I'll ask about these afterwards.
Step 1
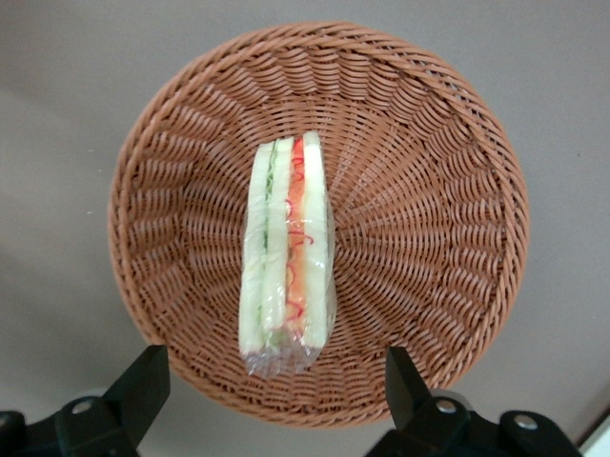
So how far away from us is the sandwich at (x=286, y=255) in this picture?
21.4 centimetres
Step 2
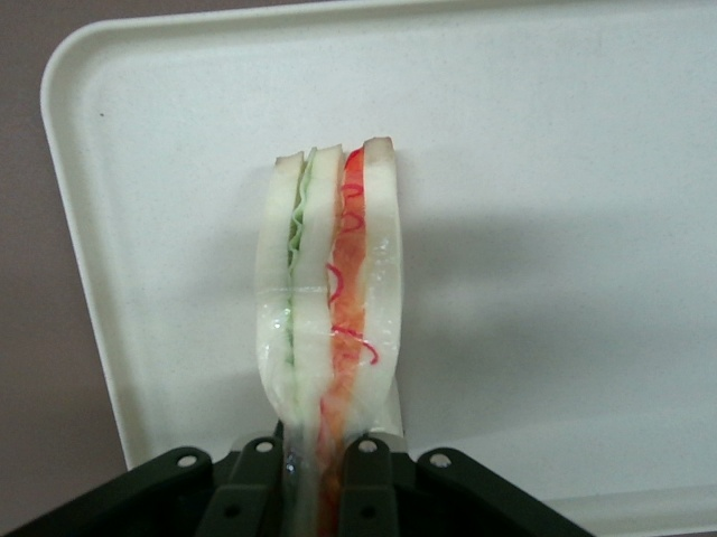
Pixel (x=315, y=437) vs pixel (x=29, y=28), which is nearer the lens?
Pixel (x=315, y=437)
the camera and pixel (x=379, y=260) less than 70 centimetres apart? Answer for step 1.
Yes
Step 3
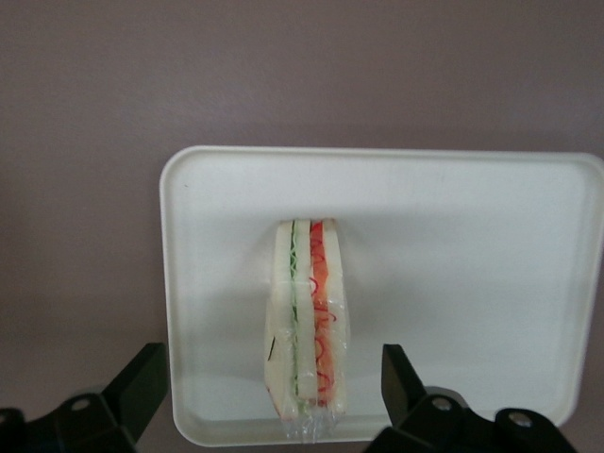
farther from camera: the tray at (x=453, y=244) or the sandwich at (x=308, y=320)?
The tray
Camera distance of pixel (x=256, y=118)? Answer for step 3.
29.1 centimetres
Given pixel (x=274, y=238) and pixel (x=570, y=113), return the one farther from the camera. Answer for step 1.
Pixel (x=570, y=113)
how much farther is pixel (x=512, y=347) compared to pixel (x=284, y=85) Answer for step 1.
5.9 centimetres
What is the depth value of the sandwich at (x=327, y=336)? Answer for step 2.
12.4 centimetres
